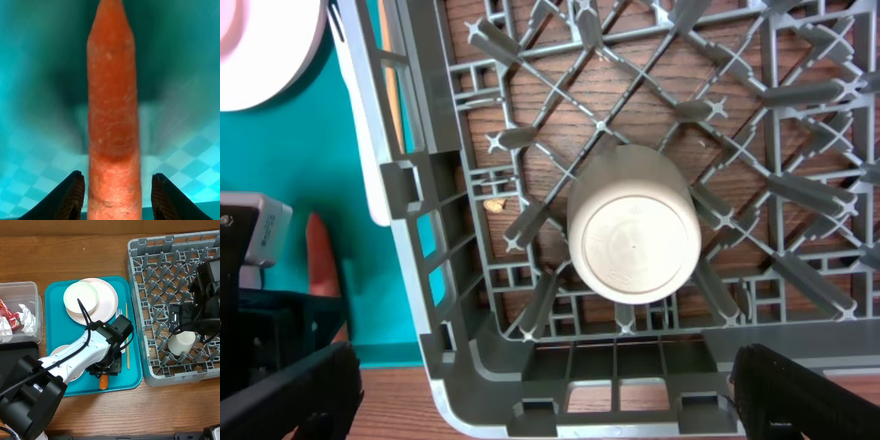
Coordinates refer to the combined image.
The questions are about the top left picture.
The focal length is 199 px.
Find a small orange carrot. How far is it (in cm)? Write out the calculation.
Position in the image: (113, 110)
Edge pixels: (89, 110), (138, 110)
Size in pixels = 138 - 89 = 49 px
Physical size ≈ 1.9 cm
Depth = focal length · physical size / size in pixels = 199 · 1.9 / 49 = 7.7 cm
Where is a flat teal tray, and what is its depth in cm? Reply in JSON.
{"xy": [209, 67], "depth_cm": 7.9}
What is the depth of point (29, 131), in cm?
9.7
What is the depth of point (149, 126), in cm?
9.5
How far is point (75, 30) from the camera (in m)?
0.07
